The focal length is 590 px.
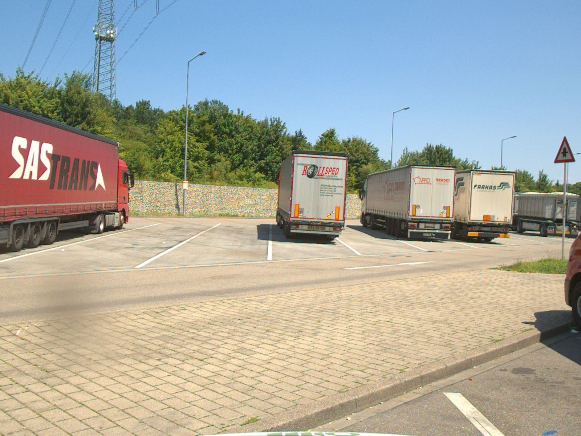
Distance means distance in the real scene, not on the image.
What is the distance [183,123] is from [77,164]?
33.4 m

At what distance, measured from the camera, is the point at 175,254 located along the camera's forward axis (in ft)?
62.8

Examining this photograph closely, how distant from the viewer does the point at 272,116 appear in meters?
62.4

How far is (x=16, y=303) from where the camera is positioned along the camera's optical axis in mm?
9199

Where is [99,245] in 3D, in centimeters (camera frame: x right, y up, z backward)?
(-677, -93, -2066)

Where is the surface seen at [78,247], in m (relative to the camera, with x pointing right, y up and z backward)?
(-7.12, -0.95, -19.60)

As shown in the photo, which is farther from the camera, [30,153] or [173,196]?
[173,196]

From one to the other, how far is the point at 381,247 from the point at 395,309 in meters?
17.5

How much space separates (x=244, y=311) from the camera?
8.12 meters

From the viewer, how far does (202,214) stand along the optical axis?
49491 millimetres

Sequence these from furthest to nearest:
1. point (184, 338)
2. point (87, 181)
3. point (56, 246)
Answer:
1. point (87, 181)
2. point (56, 246)
3. point (184, 338)

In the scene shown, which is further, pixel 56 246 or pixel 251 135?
pixel 251 135

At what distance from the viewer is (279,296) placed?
941 centimetres

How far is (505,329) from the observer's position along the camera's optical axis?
7609mm

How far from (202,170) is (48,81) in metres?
14.6

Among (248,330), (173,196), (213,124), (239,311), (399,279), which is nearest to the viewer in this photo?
(248,330)

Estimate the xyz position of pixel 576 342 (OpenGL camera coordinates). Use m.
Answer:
(3.55, -1.48, -7.34)

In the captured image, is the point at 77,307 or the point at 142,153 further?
the point at 142,153

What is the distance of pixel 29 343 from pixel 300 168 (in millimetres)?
21170

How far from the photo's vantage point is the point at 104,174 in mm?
25784

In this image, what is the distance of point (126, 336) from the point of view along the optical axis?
636cm

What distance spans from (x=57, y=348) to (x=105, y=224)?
21.6 m

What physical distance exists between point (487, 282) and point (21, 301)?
901 centimetres
